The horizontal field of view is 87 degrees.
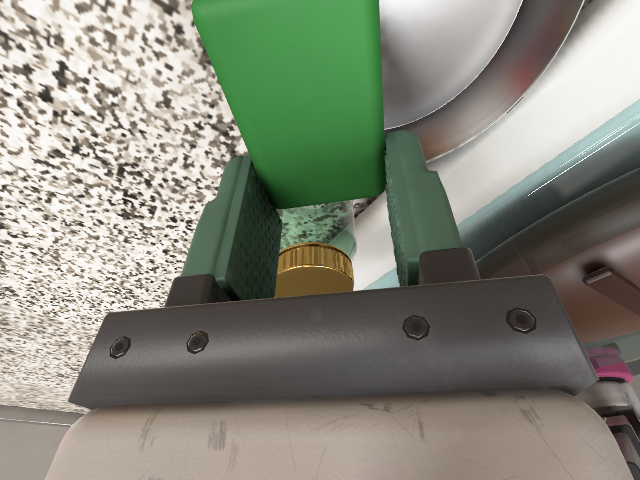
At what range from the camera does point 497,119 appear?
0.661 ft

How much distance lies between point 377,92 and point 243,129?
4.1 centimetres

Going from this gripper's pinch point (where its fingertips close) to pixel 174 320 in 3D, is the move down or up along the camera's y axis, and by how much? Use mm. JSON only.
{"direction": "down", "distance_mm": 39}

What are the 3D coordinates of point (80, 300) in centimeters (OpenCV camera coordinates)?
(-30.8, 7.8, 43.3)

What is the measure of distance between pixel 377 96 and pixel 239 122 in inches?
1.61

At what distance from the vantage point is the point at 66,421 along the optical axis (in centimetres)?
86.5

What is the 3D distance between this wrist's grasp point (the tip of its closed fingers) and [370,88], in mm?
44

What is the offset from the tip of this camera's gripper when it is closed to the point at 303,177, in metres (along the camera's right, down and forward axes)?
(-0.008, 0.000, -0.014)

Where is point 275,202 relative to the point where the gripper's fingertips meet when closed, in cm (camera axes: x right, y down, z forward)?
(-1.9, 0.8, -0.4)

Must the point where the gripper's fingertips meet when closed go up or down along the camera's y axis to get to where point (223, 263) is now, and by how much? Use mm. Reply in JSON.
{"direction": "down", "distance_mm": 28}

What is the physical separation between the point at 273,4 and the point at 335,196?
0.06 metres

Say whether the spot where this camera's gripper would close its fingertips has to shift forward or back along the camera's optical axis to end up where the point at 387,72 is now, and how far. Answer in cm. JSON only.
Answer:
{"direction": "forward", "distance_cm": 8.0}

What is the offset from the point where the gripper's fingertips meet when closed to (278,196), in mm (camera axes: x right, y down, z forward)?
(-18, 6, -7)

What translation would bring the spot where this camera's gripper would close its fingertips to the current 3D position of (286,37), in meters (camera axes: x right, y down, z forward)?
(-0.011, -0.028, -0.048)

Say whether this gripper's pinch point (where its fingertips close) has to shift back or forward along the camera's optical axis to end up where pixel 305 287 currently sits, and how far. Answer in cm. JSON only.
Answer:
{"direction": "forward", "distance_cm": 9.5}

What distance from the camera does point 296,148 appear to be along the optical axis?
10.6 centimetres

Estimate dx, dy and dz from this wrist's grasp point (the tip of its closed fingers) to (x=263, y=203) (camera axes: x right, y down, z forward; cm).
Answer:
(-2.3, 0.8, -0.8)

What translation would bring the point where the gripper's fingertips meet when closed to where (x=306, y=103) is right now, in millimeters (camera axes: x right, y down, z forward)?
(-6, -17, -35)

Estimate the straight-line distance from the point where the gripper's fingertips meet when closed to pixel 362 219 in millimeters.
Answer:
169

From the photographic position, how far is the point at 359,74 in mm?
89
